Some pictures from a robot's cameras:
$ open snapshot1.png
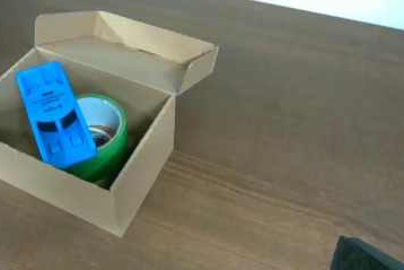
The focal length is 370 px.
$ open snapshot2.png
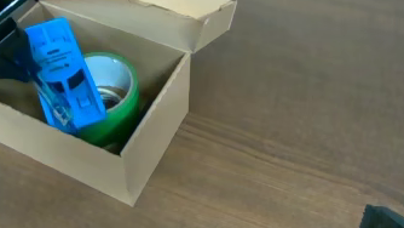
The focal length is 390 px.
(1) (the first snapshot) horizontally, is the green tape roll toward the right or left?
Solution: left
